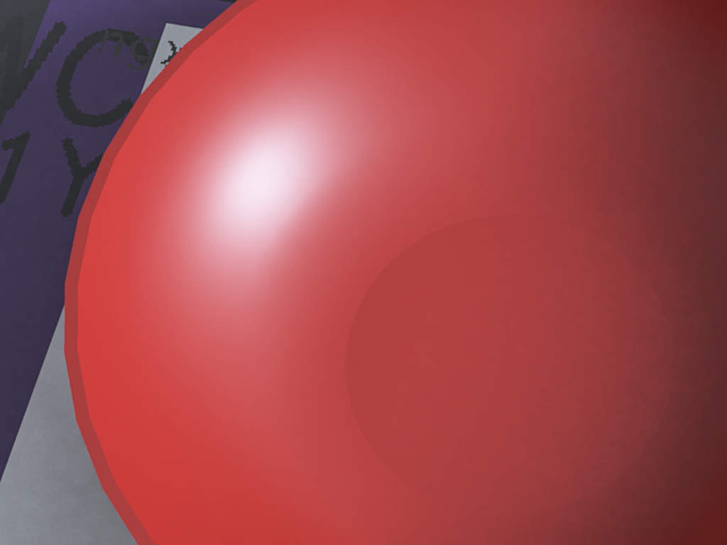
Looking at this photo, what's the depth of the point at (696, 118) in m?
0.435 m

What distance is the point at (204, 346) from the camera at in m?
0.424 m

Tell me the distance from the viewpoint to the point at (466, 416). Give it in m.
0.423 m

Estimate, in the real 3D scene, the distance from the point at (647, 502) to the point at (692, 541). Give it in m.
0.016 m

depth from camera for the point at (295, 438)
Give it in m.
0.423 m

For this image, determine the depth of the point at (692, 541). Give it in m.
0.396 m

